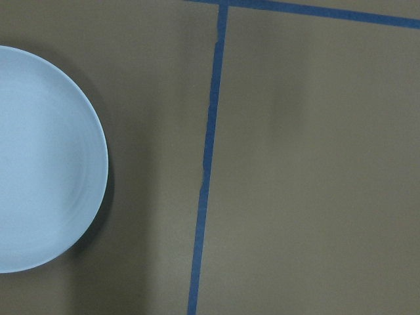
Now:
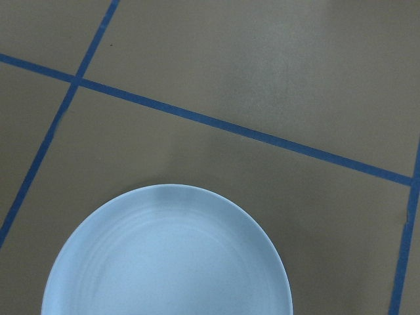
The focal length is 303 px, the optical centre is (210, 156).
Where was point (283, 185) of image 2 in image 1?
[93, 29]
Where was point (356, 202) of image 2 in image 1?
[167, 31]
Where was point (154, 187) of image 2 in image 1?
out of view
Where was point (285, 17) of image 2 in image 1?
out of view
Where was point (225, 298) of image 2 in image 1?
[58, 145]
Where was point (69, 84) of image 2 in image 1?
out of view
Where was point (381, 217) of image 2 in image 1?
[193, 41]
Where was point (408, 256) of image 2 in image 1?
[221, 73]
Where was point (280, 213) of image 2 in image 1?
[95, 58]
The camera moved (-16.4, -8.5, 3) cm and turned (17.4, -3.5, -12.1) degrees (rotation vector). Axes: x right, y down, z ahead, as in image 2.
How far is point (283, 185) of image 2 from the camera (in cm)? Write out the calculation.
Same point in image 1: (93, 29)
Lens distortion: small
Corrected for the turn = (93, 29) rotated by (-17.4, 3.5, 12.1) degrees = (139, 111)
Shift in x = 139 - 283 = -144 px
Pixels from centre = 139 - 210 = -71 px
Depth = (focal length × move right - pixels from centre × move ahead) / shift = (303 × (-16.4) - (-71) × 3) / (-144) = (-4969.2 - (-213)) / (-144) = -4756.2 / (-144) = 33.0 cm
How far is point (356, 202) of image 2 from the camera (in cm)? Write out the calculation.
Same point in image 1: (167, 31)
Lens distortion: small
Corrected for the turn = (167, 31) rotated by (-17.4, 3.5, 12.1) degrees = (204, 125)
Shift in x = 204 - 356 = -152 px
Pixels from centre = 204 - 210 = -6 px
Depth = (focal length × move right - pixels from centre × move ahead) / shift = (303 × (-16.4) - (-6) × 3) / (-152) = (-4969.2 - (-18)) / (-152) = -4951.2 / (-152) = 32.6 cm
